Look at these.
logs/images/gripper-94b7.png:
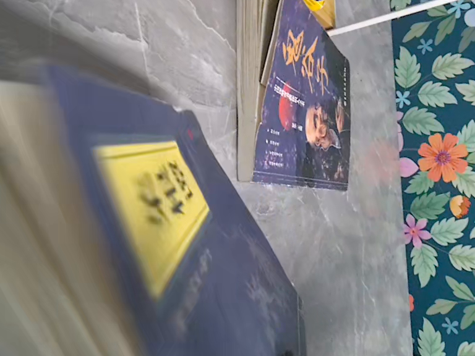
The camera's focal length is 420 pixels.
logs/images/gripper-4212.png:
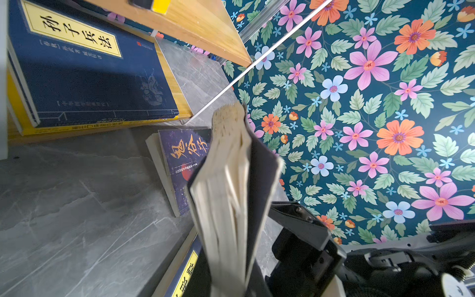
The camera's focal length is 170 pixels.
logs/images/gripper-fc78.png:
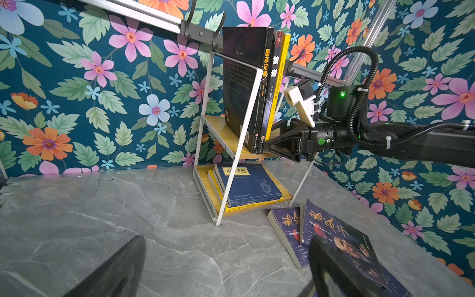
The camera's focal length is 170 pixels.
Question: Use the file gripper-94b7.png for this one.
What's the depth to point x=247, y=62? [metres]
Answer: 0.32

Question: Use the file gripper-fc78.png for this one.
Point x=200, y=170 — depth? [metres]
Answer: 0.55

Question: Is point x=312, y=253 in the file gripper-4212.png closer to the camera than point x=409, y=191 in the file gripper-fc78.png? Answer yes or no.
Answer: Yes.

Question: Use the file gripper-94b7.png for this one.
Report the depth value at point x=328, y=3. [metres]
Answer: 0.40

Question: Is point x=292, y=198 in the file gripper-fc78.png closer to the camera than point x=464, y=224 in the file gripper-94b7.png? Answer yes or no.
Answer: Yes.

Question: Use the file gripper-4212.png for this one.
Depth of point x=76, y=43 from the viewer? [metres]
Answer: 0.20

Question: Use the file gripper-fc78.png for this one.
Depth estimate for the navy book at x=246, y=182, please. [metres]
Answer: 0.49

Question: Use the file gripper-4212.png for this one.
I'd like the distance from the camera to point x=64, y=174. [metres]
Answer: 0.21

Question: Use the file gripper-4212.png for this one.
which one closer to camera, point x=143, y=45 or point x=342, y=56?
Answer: point x=143, y=45

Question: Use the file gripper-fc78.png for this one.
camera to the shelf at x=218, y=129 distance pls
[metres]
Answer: 0.42

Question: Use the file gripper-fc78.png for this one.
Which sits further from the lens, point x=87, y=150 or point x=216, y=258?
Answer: point x=87, y=150

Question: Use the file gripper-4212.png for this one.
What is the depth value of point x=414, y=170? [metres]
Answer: 0.59

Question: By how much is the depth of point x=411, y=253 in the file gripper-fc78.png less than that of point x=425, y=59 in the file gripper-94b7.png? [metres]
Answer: 0.25

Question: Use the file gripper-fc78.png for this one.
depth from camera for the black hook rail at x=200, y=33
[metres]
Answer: 0.42

